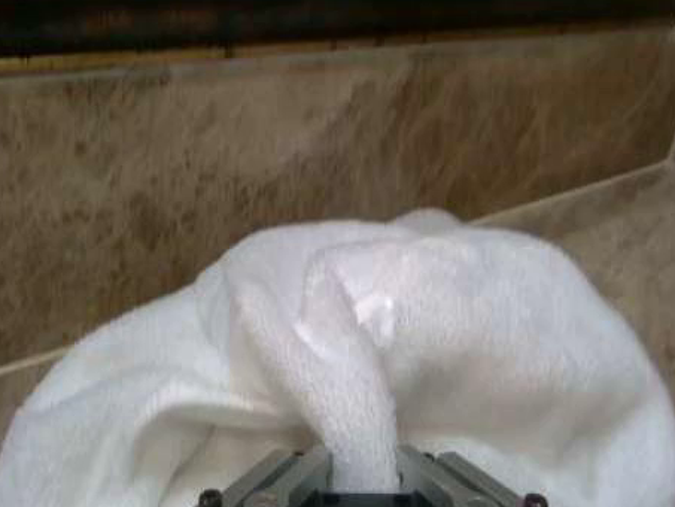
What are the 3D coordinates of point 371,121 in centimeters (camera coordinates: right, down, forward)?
(2.4, -7.0, 34.8)

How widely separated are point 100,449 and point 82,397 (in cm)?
1.8

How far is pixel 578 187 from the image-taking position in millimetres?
513

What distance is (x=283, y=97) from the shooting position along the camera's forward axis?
0.31 meters

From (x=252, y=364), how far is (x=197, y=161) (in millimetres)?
136

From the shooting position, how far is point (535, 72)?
418 mm

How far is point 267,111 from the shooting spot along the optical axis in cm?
30.5

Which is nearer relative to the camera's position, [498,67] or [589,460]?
[589,460]

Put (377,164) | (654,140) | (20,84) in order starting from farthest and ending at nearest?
(654,140) → (377,164) → (20,84)

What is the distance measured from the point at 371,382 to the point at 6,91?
8.01 inches

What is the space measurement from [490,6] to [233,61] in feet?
0.64

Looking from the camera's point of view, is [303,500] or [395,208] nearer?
[303,500]

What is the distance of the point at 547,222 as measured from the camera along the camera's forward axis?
464 mm

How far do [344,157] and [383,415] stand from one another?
192 millimetres

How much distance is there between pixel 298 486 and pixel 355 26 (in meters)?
0.23

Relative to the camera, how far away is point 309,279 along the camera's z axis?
21.0 cm

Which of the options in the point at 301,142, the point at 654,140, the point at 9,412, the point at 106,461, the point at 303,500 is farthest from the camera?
the point at 654,140

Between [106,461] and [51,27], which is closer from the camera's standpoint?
[106,461]

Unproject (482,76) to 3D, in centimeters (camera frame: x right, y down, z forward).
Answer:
(11.4, -10.4, 38.7)

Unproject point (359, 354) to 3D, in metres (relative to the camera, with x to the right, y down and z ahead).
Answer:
(0.009, 0.029, 0.187)

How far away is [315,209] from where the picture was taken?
0.35m

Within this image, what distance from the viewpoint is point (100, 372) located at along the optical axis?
196 millimetres

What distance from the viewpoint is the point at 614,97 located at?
491 mm
